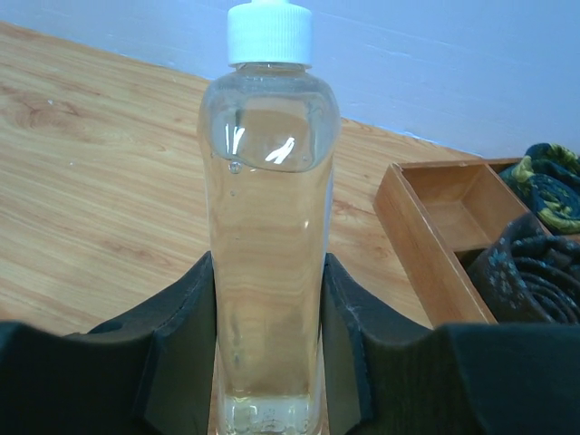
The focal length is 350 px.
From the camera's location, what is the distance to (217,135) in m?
0.104

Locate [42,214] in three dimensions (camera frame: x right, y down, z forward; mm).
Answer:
(-190, -1, 270)

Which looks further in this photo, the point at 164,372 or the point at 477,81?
the point at 477,81

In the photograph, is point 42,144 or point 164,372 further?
point 42,144

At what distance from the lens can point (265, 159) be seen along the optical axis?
0.103 m

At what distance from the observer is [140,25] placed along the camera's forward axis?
0.427m

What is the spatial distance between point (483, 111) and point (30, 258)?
0.423m

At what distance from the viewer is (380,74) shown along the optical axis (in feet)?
1.220

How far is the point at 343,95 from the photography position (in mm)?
400

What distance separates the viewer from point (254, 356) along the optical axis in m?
0.119

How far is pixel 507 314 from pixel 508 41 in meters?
0.259

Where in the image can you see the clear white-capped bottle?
[269, 181]

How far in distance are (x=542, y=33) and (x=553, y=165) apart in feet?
0.379

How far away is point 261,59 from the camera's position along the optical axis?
0.108m

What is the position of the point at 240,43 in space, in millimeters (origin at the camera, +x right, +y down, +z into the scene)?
(-15, -53, 109)

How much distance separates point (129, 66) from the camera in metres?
0.444

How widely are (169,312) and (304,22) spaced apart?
9.4 centimetres
